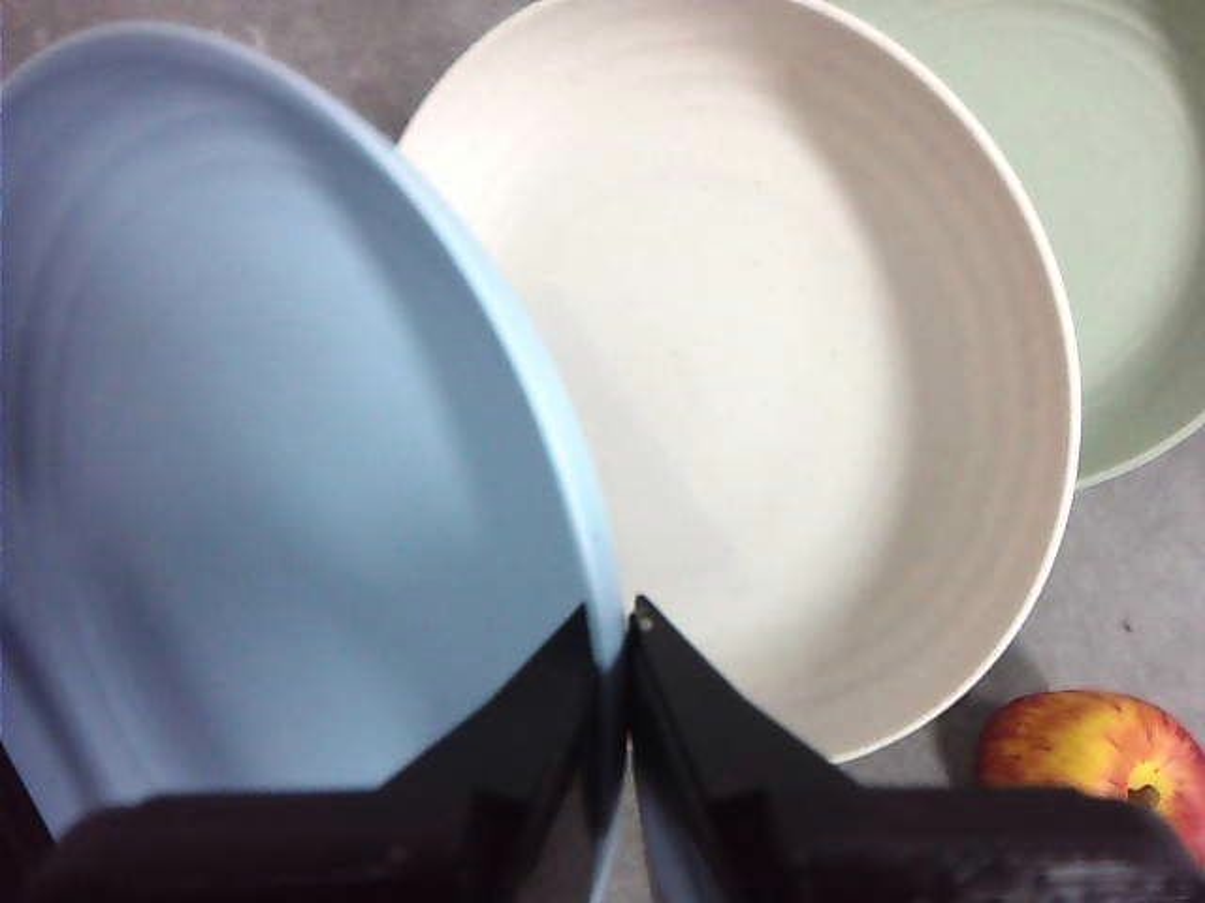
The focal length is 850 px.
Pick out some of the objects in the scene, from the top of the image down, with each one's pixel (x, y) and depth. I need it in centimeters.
- green bowl: [1096, 106], 29.9 cm
- white bowl: [806, 326], 21.9 cm
- red yellow apple: [1091, 742], 29.3 cm

